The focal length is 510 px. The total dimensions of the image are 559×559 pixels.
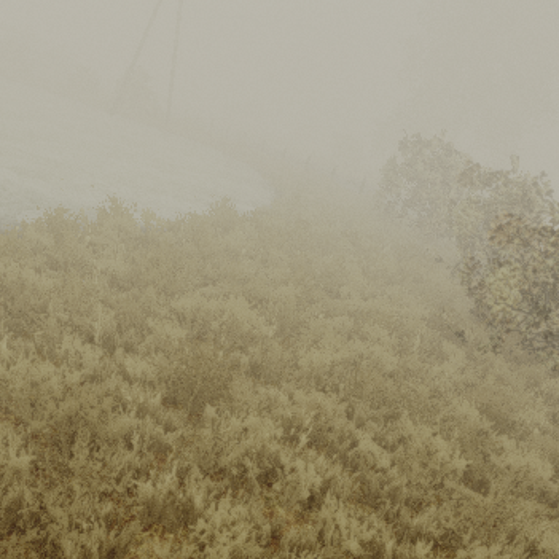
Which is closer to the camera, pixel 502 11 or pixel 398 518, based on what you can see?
pixel 398 518

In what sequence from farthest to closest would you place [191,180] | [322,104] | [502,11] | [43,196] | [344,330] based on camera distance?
[322,104], [502,11], [191,180], [43,196], [344,330]

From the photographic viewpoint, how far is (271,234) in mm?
10829

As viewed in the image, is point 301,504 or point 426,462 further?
point 426,462

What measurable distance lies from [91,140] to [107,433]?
2169 cm

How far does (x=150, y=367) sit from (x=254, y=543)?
2473 millimetres

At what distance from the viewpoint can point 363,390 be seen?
18.2 feet

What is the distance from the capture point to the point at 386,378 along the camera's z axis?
647 cm

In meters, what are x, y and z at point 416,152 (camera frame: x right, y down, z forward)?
(4.89, -4.37, 18.71)

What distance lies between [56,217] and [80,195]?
4929mm

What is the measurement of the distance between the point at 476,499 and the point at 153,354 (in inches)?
132

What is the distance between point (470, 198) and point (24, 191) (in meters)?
10.5

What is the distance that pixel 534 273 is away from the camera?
25.1 feet

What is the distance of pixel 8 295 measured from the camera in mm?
5889

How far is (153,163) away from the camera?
2193 centimetres

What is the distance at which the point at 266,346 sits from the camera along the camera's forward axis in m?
6.48

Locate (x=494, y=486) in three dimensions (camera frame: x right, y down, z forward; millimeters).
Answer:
(2065, 1991, 4603)

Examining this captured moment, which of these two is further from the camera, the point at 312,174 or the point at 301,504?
the point at 312,174

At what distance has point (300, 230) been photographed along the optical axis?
12.5m

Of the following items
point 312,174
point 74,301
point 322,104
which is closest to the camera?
point 74,301
